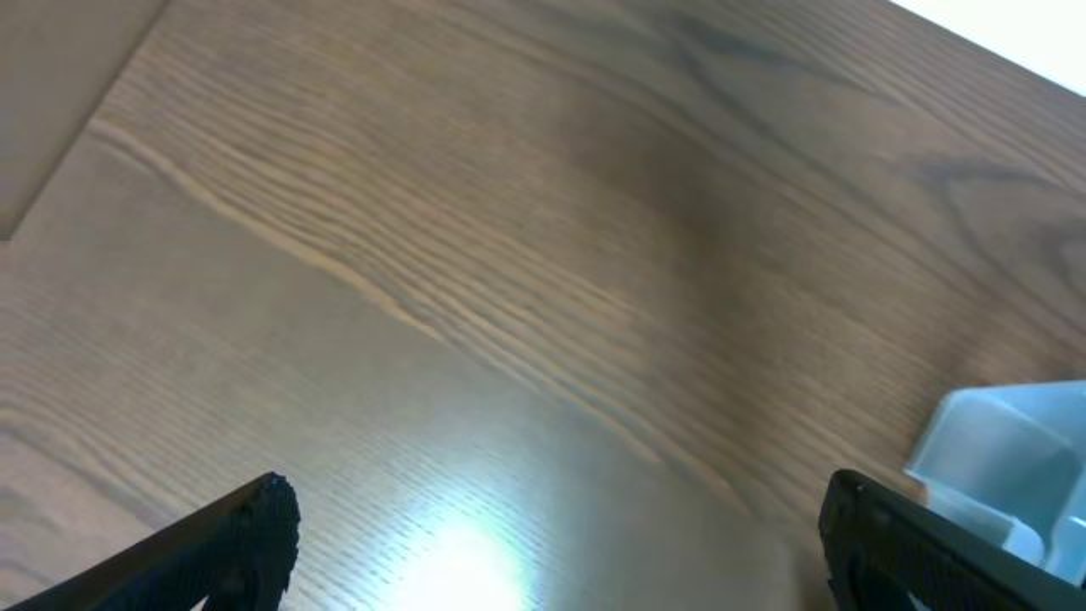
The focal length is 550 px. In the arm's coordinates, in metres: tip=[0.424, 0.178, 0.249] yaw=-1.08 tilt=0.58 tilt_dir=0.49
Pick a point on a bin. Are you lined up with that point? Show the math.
Bin: at (1018, 448)
Going straight down, the gripper lands at: (542, 410)
Error right in the picture ~ 0.292 m
Error up in the picture ~ -0.019 m
Picture right, in the arm's axes = (cos(yaw), sin(yaw)) = (cos(-1.08), sin(-1.08)) = (0.471, -0.882)
Picture up, in the arm's axes = (-sin(yaw), cos(yaw)) = (0.882, 0.471)
Move = error right * picture right + error up * picture up = 0.292 * (0.471, -0.882) + (-0.019) * (0.882, 0.471) = (0.121, -0.266) m
Goal = tip + move = (0.424, 0.178) + (0.121, -0.266) = (0.545, -0.088) m
Length of the move = sqrt(0.121**2 + (-0.266)**2) = 0.292 m
Lined up (within 0.02 m)? 0.292 >= 0.02, so no
